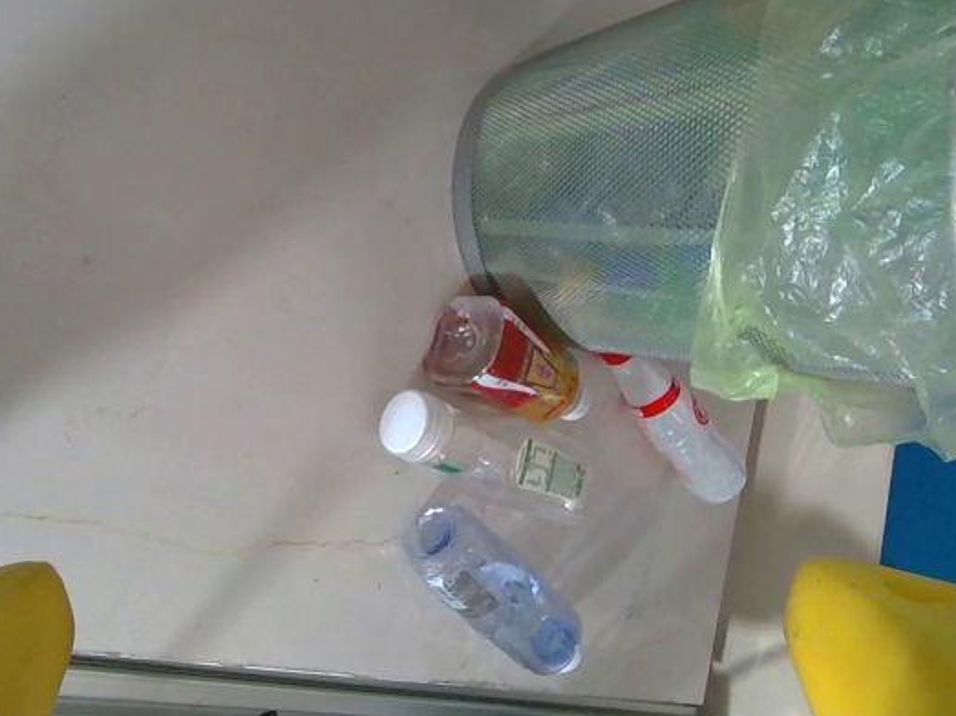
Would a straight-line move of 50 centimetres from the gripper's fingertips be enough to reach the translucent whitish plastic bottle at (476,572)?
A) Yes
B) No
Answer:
A) Yes
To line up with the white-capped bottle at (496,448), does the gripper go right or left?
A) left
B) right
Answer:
B) right
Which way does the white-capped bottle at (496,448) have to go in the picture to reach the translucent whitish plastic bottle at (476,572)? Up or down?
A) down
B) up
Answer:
A) down
